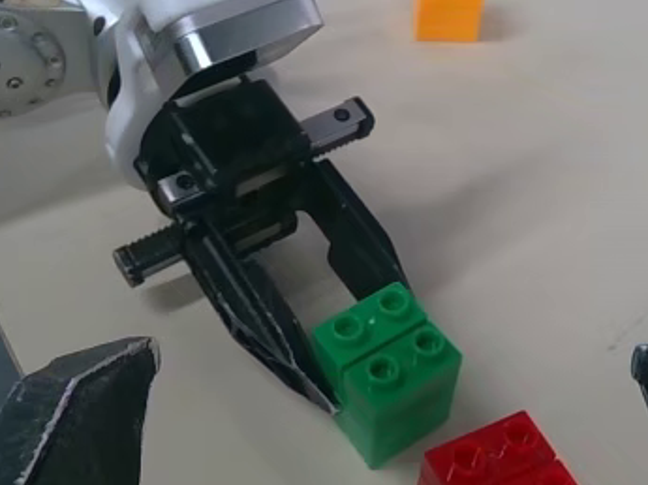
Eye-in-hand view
Give your best guess for how wide the green cube located at x=389, y=361 is. I need it in millimetres. Roughly is fine. Spell it out.
thirty-five millimetres
What depth does the camera see the green cube located at x=389, y=361 at in millimetres? Roughly is fine. Spell it out.
two hundred five millimetres
